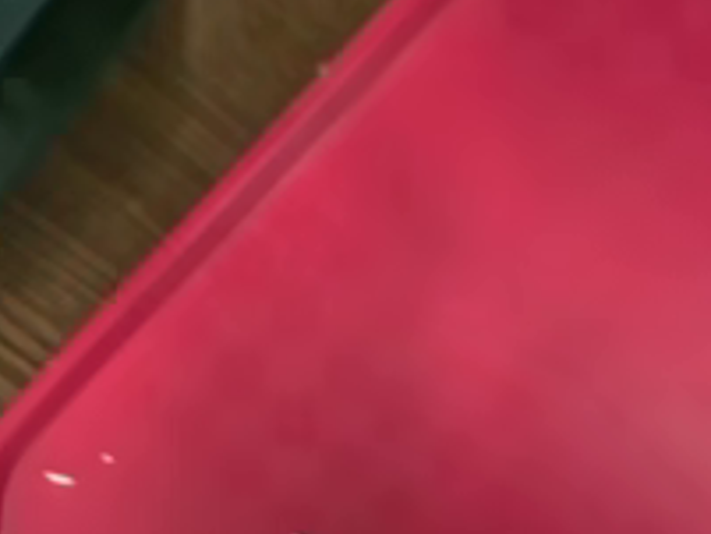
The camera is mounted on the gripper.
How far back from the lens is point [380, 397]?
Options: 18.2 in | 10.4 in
10.4 in
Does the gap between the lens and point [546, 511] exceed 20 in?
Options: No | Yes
No
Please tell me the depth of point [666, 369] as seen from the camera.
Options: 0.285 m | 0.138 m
0.285 m
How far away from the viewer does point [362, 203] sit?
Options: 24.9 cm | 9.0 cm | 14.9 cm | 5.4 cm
24.9 cm
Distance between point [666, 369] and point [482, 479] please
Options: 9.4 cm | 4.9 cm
4.9 cm
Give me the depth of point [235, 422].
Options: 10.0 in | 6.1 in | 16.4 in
10.0 in
